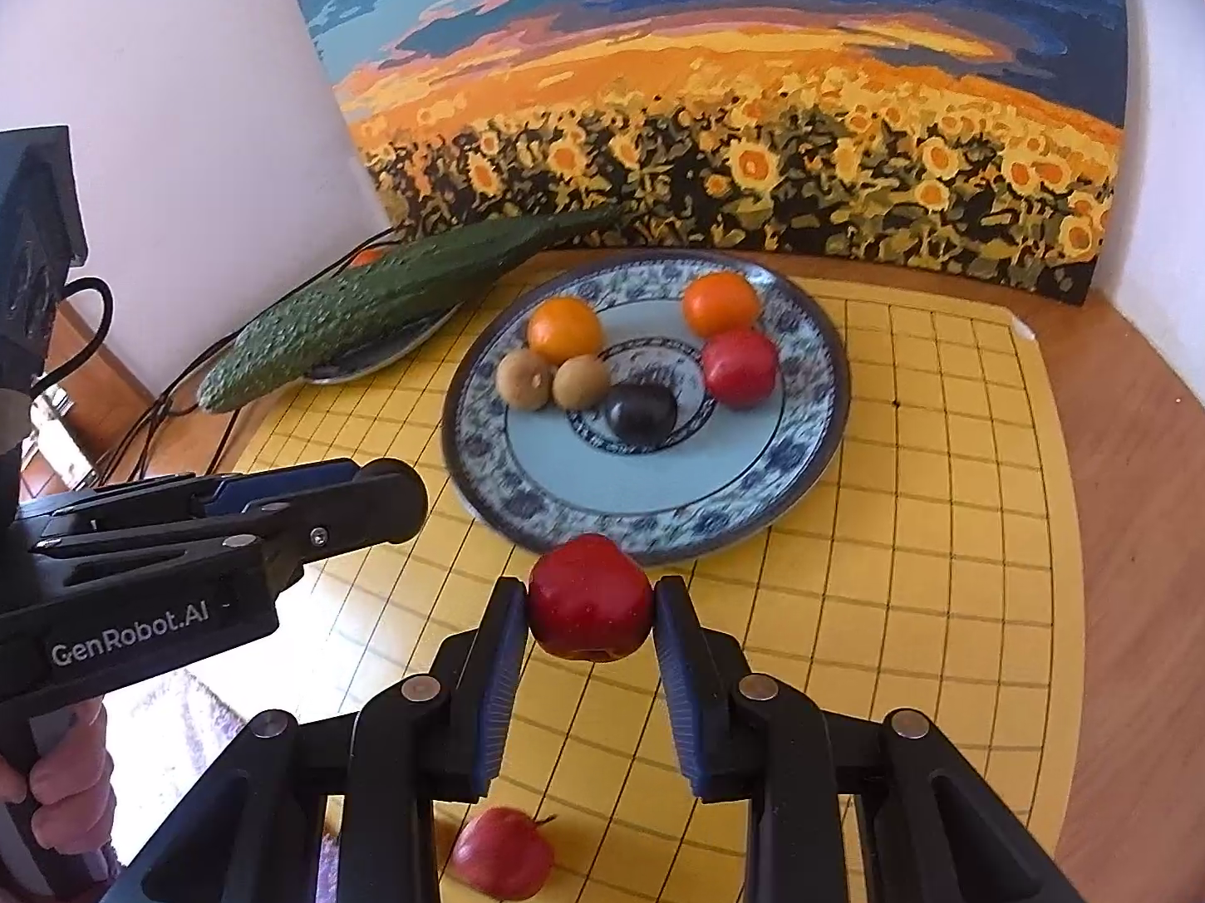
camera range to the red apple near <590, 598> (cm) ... 10.9
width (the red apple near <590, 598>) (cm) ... 2.8
